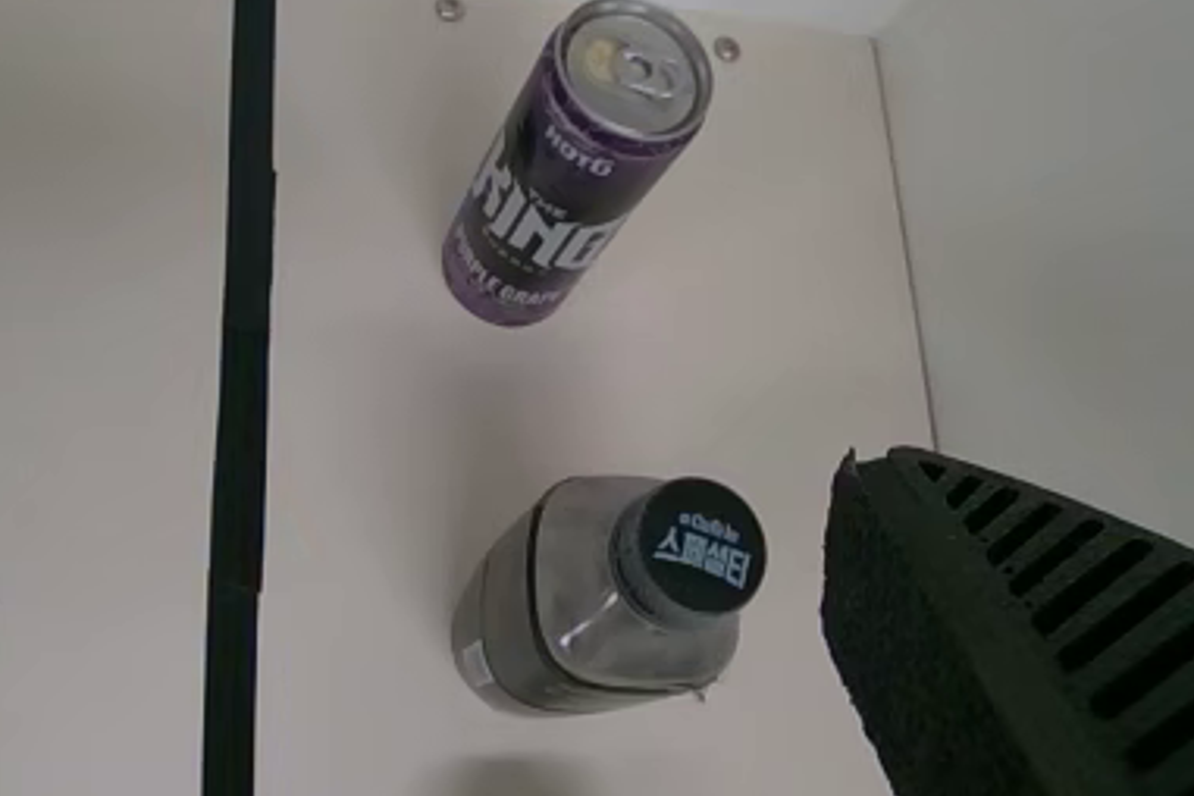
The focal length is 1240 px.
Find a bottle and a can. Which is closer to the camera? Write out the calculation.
Bottle: at (612, 590), depth ≈ 34.4 cm
Can: at (612, 98), depth ≈ 39.2 cm
Compare the depths: 34.4 < 39.2
Answer: bottle
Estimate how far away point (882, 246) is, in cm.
59.3
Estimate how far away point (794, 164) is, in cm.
59.5
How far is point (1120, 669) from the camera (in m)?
0.076
